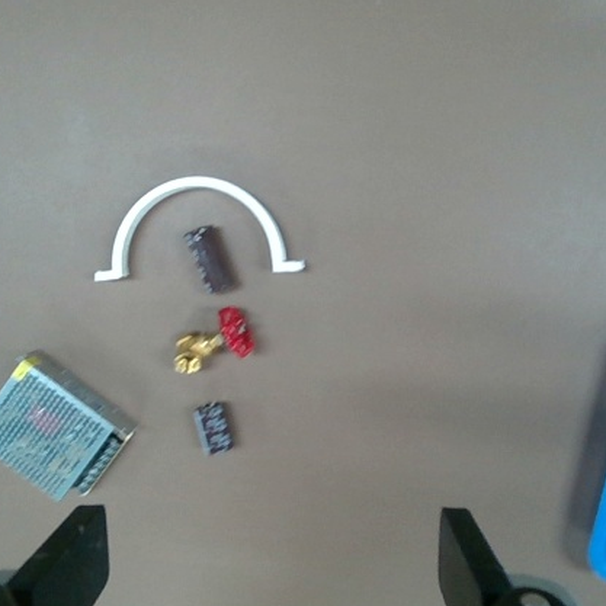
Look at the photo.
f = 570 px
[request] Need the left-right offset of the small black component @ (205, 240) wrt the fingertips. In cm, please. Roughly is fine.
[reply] 9 cm to the left.
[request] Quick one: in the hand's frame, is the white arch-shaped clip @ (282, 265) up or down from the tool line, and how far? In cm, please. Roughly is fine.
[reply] 9 cm up.
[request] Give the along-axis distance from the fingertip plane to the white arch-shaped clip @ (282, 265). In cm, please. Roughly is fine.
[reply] 38 cm.
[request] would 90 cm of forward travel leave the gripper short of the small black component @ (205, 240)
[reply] No.
